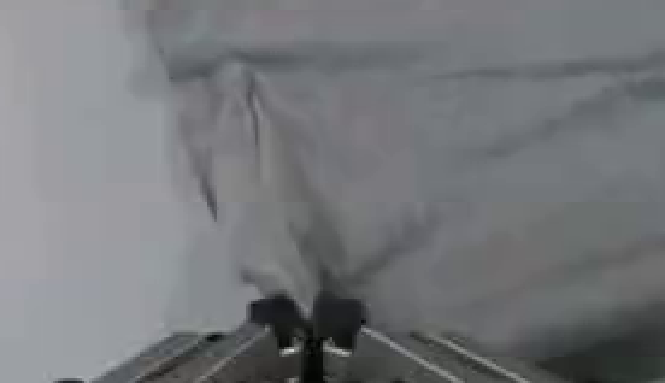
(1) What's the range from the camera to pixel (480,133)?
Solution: 30.2 centimeters.
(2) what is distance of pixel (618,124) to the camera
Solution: 30.4 centimeters.
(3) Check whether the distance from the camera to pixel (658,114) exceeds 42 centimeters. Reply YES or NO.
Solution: NO.
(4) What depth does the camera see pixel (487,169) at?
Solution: 28.6 centimeters.
